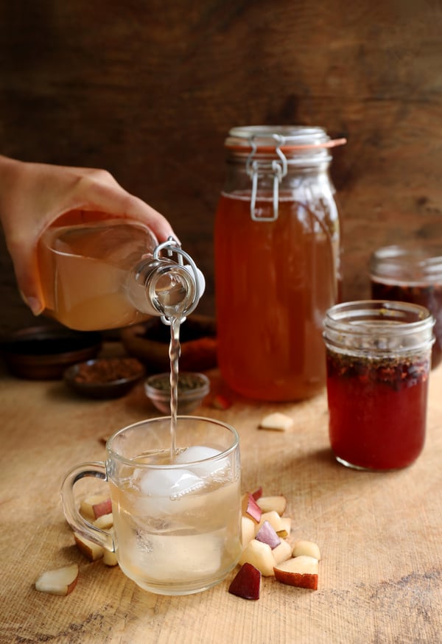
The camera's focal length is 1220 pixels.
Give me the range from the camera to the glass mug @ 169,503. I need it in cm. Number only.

81.3

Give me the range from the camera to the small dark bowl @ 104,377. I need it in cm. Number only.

115.1

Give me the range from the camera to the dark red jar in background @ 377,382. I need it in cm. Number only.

96.1

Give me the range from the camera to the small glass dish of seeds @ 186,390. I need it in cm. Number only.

109.8

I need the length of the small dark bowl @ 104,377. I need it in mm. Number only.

76

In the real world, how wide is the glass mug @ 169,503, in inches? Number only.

4.7

